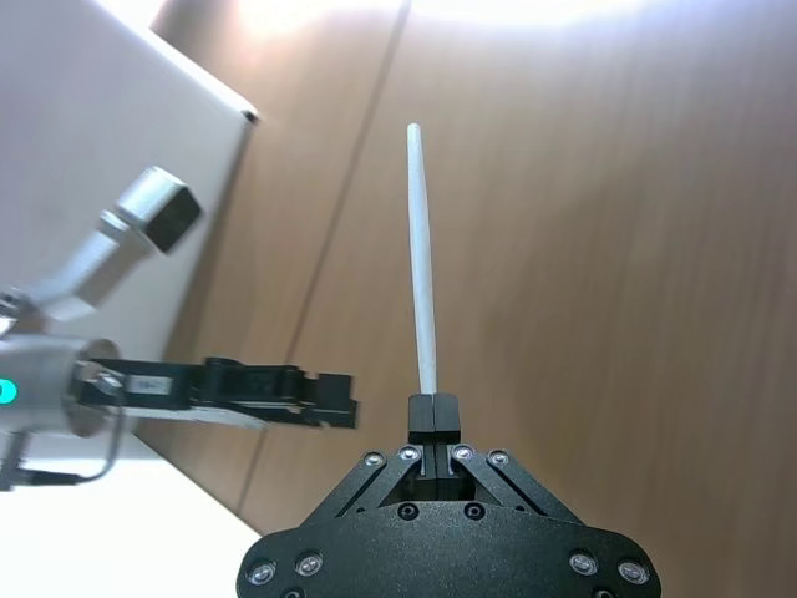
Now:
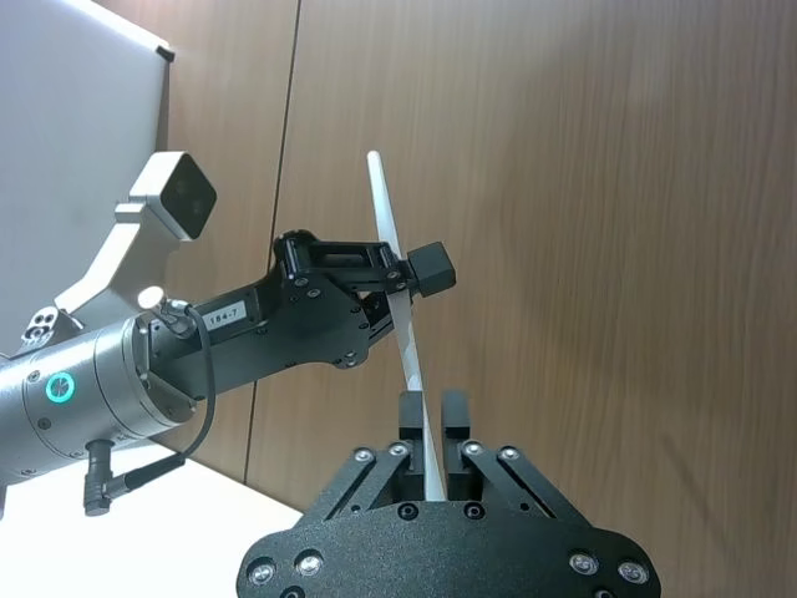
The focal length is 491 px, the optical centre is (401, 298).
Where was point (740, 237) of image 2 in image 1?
[672, 342]
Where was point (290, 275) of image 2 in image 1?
moved
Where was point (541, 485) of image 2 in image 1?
on the gripper
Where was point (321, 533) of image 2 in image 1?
on the gripper
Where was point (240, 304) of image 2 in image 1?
moved
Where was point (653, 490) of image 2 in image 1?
hidden
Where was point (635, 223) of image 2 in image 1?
[592, 313]
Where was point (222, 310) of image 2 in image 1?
moved
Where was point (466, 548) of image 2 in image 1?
on the gripper
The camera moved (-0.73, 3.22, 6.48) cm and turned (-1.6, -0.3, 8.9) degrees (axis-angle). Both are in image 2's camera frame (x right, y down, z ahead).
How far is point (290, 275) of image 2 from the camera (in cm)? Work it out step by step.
In image 1: it moved, so can't triangulate
Depth by eye ≈ 21.4 cm
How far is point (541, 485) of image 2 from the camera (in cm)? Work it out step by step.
In image 1: it moves with the camera, so can't triangulate
Depth by eye ≈ 13.9 cm
